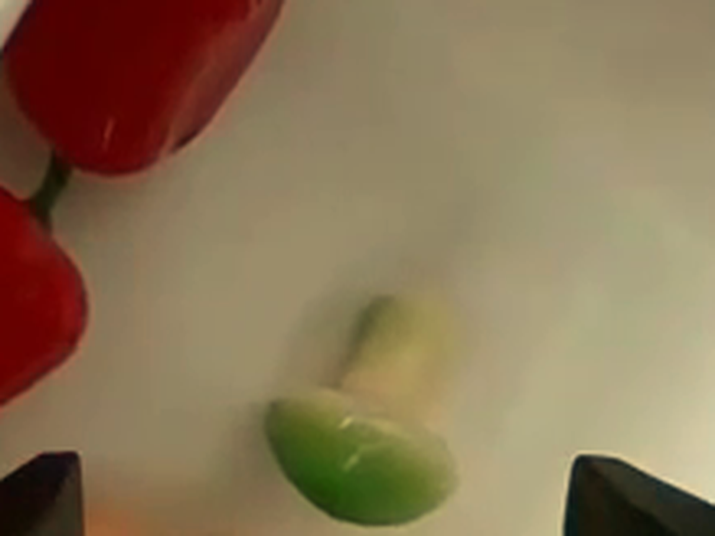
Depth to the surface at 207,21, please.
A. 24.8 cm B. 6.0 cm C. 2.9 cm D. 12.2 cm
D
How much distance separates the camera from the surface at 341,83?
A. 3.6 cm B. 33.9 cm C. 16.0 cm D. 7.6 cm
C
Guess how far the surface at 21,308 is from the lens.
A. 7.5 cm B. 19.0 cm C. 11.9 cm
C
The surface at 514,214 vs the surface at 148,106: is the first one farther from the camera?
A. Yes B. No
A
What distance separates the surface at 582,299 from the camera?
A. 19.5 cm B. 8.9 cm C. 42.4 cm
A
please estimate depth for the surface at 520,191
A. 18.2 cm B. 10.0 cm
A
